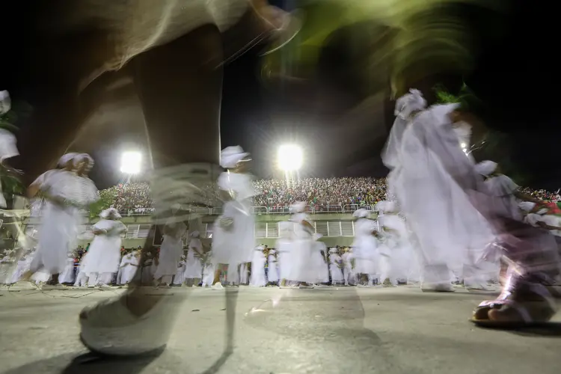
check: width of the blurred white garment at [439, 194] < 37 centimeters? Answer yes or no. no
